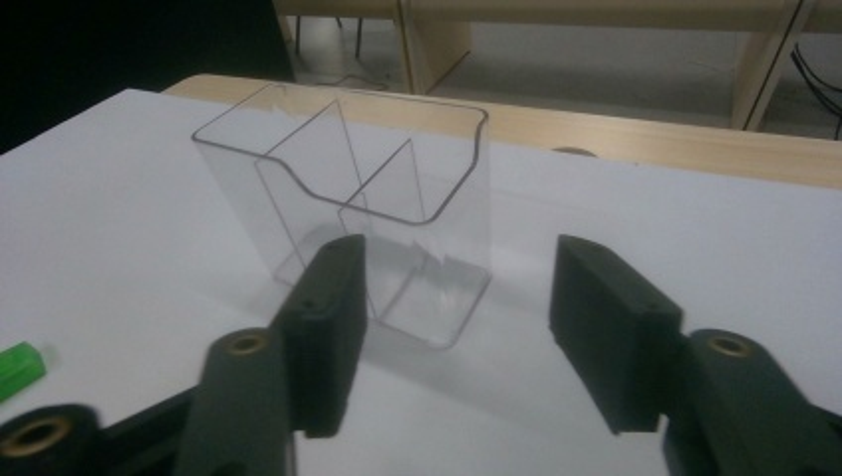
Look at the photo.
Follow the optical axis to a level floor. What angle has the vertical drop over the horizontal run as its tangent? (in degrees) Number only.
43
